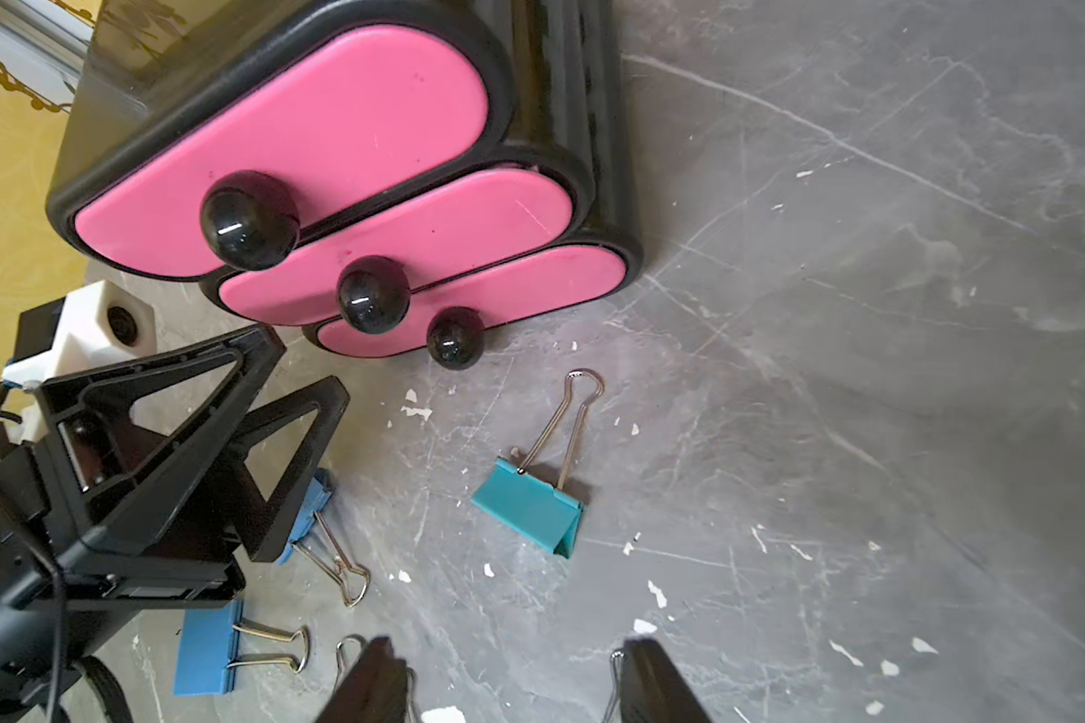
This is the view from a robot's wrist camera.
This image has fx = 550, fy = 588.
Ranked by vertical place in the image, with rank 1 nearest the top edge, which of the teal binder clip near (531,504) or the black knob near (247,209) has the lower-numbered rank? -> the black knob
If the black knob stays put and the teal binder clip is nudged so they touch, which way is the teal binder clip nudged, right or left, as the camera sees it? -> left
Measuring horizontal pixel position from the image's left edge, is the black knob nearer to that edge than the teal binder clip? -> yes
